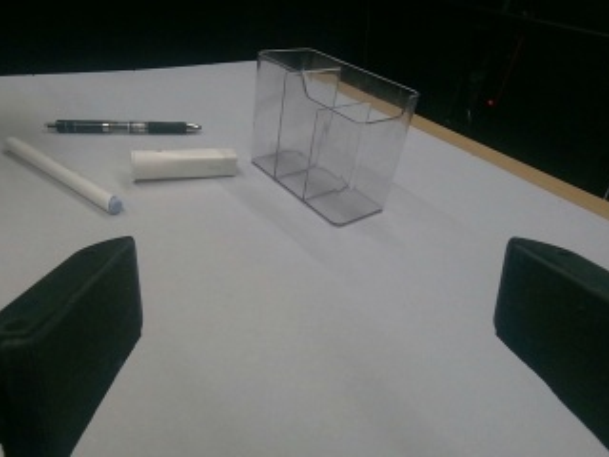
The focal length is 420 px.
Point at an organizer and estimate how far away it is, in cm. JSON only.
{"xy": [333, 111], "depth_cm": 29.2}
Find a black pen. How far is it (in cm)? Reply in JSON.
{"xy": [65, 126], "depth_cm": 40.2}
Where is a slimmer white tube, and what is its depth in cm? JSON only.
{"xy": [107, 200], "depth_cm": 30.1}
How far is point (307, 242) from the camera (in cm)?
30.7
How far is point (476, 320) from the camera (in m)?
0.261
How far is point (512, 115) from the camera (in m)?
1.890
